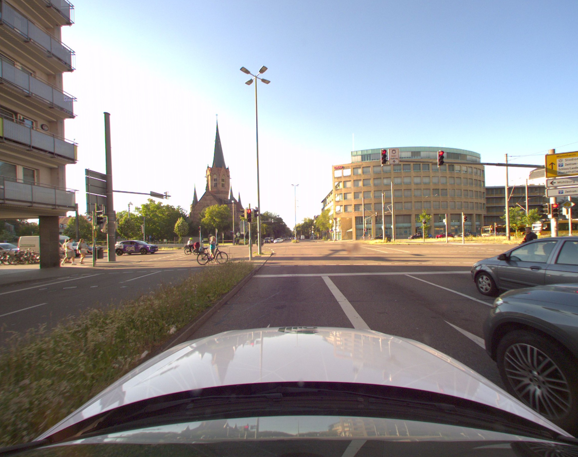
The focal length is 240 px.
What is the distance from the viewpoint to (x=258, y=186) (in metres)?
19.1

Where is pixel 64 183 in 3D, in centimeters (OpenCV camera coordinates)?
(-1398, -272, 1548)

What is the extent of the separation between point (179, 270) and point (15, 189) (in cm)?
875

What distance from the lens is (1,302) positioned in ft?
22.9

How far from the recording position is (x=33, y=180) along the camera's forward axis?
47.0ft

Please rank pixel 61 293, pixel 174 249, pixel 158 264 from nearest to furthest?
pixel 61 293 < pixel 158 264 < pixel 174 249

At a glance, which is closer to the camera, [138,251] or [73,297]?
[73,297]

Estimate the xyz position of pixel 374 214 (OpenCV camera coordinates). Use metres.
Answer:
(24.51, -3.73, 67.58)

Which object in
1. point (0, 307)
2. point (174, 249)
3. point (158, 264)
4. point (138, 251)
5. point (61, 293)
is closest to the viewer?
point (0, 307)

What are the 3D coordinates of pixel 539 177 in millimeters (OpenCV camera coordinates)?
(14972, -2997, 14031)

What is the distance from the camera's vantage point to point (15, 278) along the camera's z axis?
443 inches

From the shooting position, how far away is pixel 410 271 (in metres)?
9.50

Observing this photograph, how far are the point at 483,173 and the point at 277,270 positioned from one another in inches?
3656

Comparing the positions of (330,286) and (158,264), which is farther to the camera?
(158,264)

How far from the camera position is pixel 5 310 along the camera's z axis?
591 centimetres

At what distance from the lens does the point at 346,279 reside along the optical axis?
8269mm

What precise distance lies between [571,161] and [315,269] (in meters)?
16.1

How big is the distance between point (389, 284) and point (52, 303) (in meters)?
9.19

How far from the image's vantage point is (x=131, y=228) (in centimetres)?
6254

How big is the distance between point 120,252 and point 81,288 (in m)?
21.7

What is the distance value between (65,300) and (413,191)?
7358cm

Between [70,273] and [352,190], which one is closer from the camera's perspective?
[70,273]

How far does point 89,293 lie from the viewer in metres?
7.42
